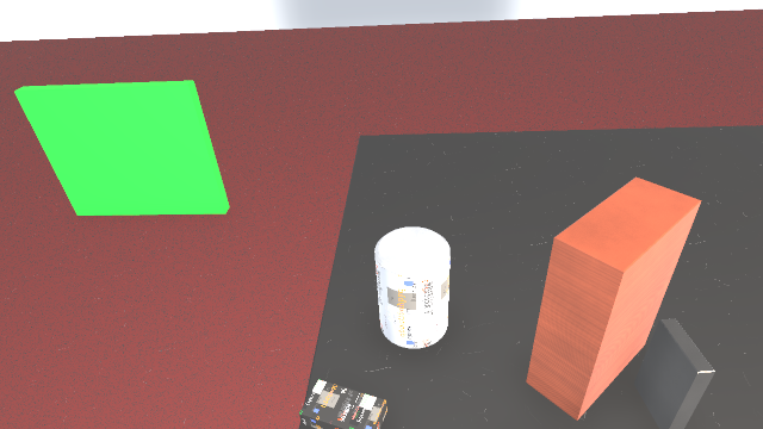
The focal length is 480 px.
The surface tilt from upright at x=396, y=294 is 0 deg.
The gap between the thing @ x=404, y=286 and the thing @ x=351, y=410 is 7.1 centimetres.
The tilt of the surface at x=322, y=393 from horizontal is 0 deg.
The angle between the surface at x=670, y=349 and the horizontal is 90 deg.
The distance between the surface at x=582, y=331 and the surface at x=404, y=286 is 15.6 centimetres.
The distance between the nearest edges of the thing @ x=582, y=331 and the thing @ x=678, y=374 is 1.5 centimetres.
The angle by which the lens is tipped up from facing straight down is 55 deg.
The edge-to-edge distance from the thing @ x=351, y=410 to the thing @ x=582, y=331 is 13.6 centimetres.
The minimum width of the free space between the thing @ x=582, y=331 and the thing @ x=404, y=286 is 9.4 centimetres.
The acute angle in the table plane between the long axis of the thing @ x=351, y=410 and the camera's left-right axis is 21 deg.
